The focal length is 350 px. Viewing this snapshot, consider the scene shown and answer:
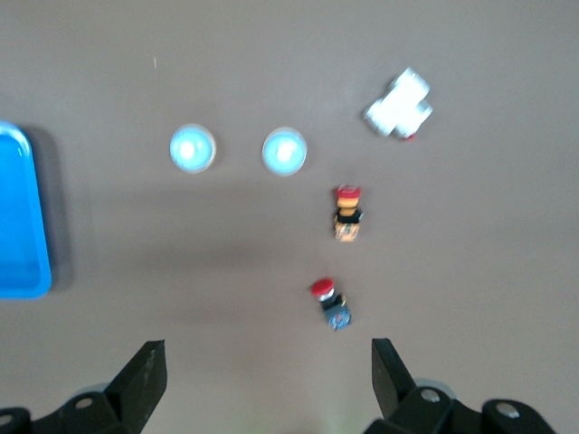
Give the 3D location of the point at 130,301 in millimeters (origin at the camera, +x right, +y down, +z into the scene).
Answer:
(-265, 137, 573)

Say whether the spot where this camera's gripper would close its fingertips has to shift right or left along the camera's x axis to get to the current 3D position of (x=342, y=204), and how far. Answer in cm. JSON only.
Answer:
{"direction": "right", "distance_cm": 8.5}

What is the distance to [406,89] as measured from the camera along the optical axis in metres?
0.46

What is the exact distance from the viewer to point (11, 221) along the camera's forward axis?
54.0 centimetres

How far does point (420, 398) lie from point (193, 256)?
1.612ft

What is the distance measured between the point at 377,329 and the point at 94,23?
2.049 ft

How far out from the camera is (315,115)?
50.4 centimetres

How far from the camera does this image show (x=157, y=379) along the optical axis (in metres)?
0.14

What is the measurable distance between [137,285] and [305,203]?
303mm

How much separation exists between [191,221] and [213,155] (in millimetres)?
111

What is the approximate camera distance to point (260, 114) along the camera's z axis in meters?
0.51

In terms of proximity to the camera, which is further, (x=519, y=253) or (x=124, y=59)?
(x=519, y=253)

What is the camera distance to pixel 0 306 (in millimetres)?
577

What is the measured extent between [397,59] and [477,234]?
291 mm

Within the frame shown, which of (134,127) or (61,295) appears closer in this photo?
(134,127)

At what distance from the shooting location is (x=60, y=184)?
0.53m

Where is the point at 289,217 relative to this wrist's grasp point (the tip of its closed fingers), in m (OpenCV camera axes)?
(0.008, -0.061, 0.375)

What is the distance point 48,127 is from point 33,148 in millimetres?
40

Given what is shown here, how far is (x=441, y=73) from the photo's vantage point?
0.49 m

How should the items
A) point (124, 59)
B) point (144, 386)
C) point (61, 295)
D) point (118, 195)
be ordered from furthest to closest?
1. point (61, 295)
2. point (118, 195)
3. point (124, 59)
4. point (144, 386)

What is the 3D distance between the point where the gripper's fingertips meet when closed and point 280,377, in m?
0.49

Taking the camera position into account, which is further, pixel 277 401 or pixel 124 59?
pixel 277 401

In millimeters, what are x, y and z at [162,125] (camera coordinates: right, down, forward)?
(-189, -136, 509)

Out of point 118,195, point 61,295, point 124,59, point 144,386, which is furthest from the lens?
point 61,295

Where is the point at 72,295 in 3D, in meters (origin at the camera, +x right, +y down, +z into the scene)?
(-0.360, 0.127, 0.571)

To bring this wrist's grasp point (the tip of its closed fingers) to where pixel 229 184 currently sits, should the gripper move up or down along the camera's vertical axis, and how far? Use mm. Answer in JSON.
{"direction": "up", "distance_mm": 110}

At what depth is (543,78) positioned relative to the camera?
0.49 m
